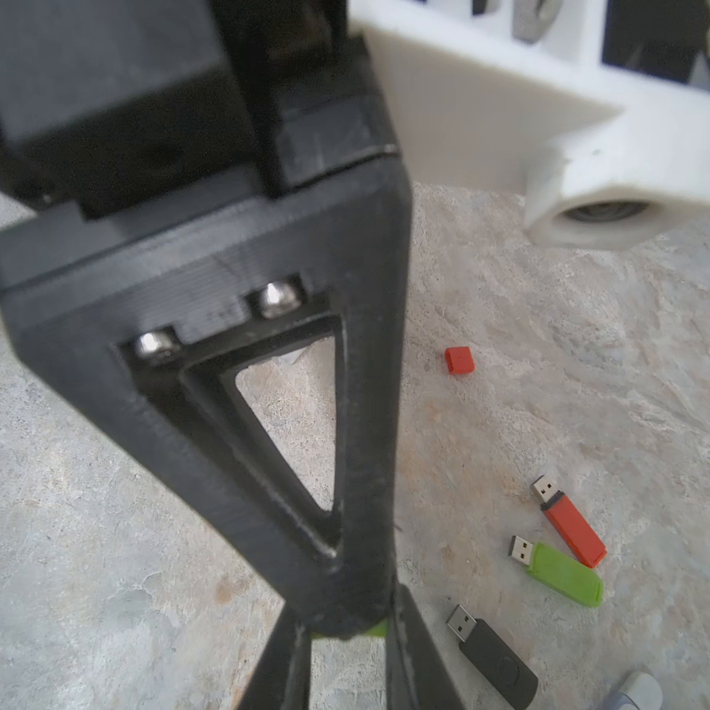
- gap fingertips the slim green usb drive at x=551, y=568: 18.9 cm
- tool tip to the red usb drive at x=559, y=509 along axis: 12.5 cm
- the red usb drive at x=559, y=509 lateral offset: right: 13.0 cm
